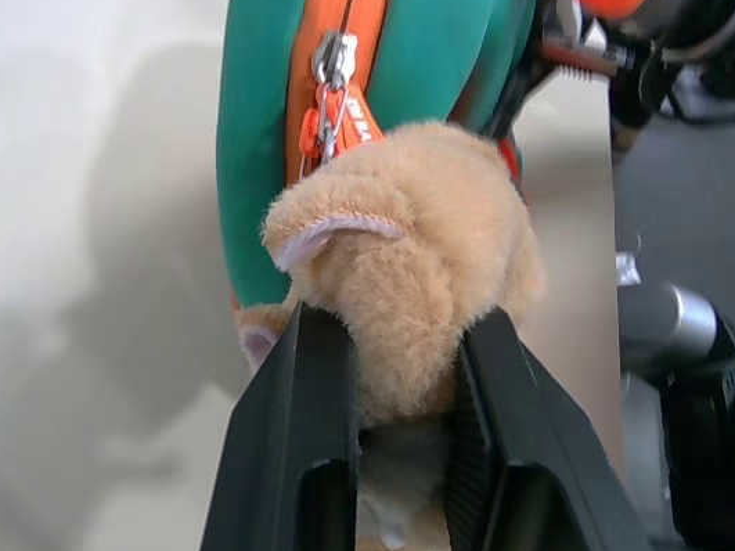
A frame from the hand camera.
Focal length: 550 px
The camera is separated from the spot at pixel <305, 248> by 7.5 cm.
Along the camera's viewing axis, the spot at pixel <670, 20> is 31.2 cm out.
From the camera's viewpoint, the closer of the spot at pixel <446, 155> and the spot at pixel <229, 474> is the spot at pixel <229, 474>.
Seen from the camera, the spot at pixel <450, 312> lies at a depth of 7.2 cm.
